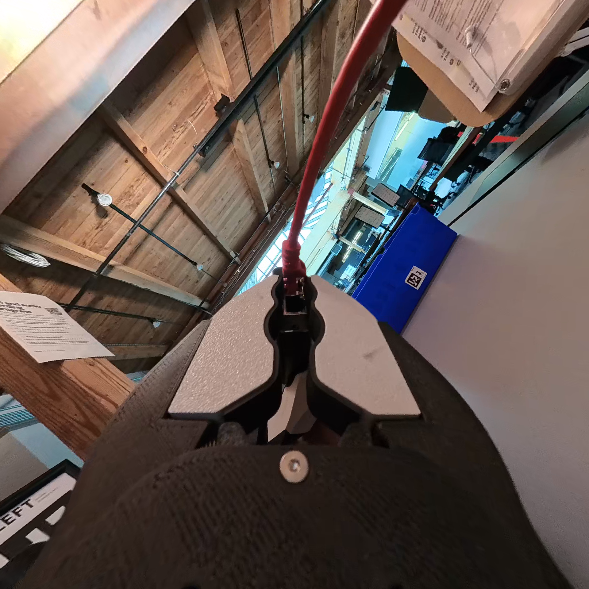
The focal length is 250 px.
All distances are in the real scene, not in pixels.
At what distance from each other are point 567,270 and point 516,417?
12.2 centimetres

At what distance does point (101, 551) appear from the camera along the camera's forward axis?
40mm

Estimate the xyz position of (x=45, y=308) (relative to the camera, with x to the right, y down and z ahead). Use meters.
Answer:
(-0.996, 0.056, 0.987)

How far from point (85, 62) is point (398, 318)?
1.959m

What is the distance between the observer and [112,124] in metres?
2.175

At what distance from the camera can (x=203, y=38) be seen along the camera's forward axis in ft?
7.890

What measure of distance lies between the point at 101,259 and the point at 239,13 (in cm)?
313.1

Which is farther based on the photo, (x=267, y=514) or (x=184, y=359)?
(x=184, y=359)

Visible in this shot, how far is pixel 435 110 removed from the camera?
1.682m

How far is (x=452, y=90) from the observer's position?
0.363 metres

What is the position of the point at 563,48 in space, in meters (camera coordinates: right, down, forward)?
(0.300, -0.274, 0.276)

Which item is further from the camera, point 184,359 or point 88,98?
point 88,98

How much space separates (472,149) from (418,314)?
1.957 meters

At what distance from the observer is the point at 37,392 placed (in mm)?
761

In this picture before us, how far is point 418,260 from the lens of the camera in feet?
1.584

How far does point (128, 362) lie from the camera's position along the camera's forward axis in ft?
14.757

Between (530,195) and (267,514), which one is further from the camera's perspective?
(530,195)

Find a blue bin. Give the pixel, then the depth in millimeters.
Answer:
(408,274), 476 millimeters

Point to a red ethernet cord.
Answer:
[331,111]
